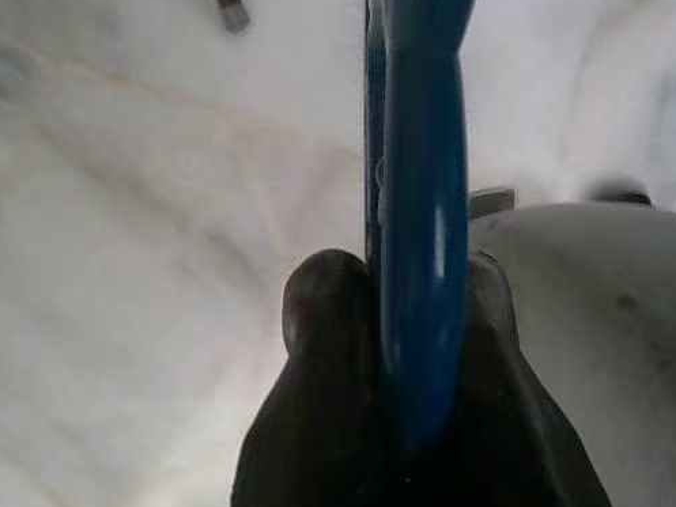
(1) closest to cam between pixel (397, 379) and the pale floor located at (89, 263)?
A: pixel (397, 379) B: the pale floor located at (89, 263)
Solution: A: pixel (397, 379)
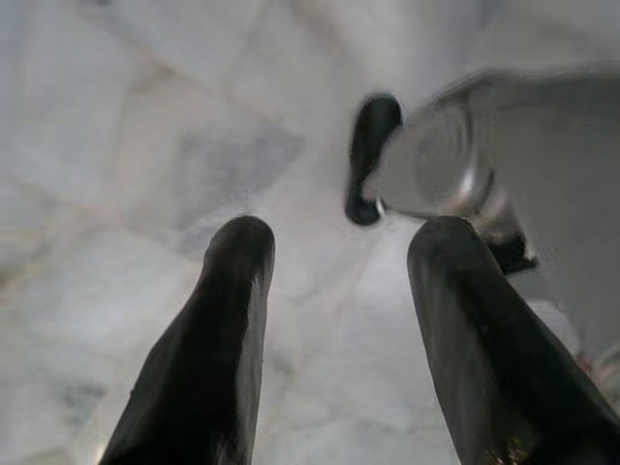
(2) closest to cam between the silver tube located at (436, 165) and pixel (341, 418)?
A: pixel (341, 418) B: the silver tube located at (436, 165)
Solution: B: the silver tube located at (436, 165)
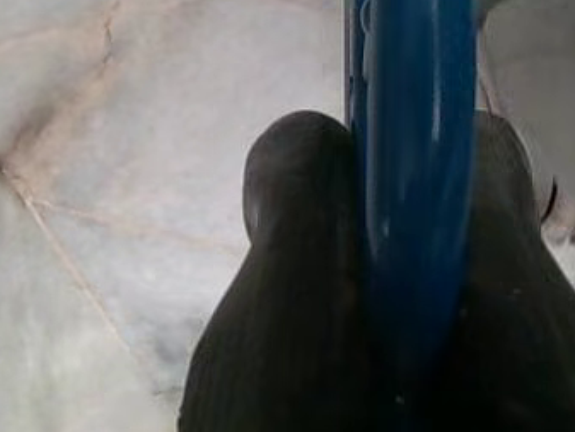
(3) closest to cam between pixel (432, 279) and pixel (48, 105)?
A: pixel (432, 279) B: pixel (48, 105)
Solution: A: pixel (432, 279)
